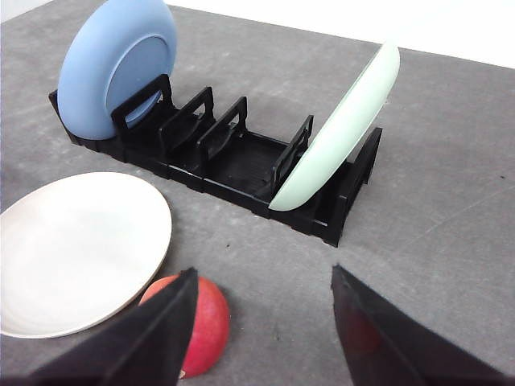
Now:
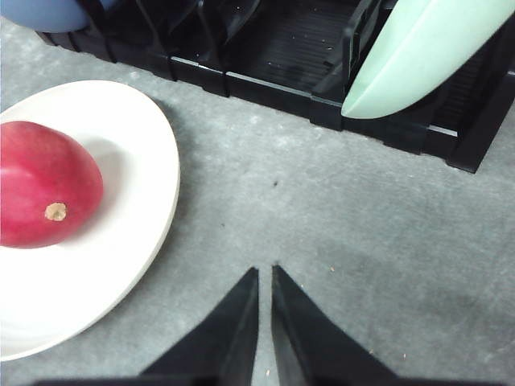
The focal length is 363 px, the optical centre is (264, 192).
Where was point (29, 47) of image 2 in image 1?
[58, 143]
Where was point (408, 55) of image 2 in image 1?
[292, 184]
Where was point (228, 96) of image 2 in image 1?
[202, 192]
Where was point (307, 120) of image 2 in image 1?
[250, 210]
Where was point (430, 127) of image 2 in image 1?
[314, 220]
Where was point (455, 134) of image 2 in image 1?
[326, 225]
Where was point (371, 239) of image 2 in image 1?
[280, 278]
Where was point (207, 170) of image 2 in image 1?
[185, 235]
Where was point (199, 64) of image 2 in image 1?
[187, 172]
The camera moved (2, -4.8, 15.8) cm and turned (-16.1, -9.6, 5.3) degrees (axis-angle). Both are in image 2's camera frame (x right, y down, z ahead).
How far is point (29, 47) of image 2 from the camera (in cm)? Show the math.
In image 1: (58, 143)
Lens distortion: small
Without the rotation = (58, 143) rotated by (16.1, 9.6, -5.3) degrees = (113, 58)
Shift in x = 113 − 29 = 84 px
Pixels from centre = 113 − 264 = -151 px
Depth = (focal length × move right − pixels from centre × move ahead) ÷ shift = (363 × 2 − (-151) × 15.8) ÷ 84 = (726 − (-2385.8)) ÷ 84 = 3111.8 ÷ 84 = 37.0 cm
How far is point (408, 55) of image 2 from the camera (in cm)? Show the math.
In image 1: (292, 184)
Lens distortion: small
Without the rotation = (292, 184) rotated by (16.1, 9.6, -5.3) degrees = (352, 71)
Shift in x = 352 − 408 = -56 px
Pixels from centre = 352 − 264 = 88 px
Depth = (focal length × move right − pixels from centre × move ahead) ÷ shift = (363 × 2 − 88 × 15.8) ÷ (-56) = (726 − 1390.4) ÷ (-56) = -664.4 ÷ (-56) = 11.9 cm
